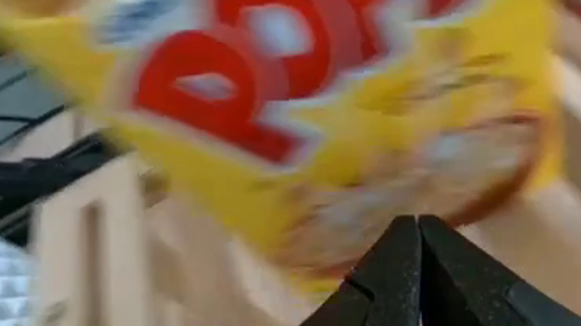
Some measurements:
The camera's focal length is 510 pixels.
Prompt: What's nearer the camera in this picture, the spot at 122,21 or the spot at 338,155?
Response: the spot at 122,21

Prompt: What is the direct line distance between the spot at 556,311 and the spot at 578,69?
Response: 10.4 centimeters

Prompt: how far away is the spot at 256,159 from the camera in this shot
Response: 9.2 centimeters

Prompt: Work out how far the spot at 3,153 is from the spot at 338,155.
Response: 61.0 centimeters

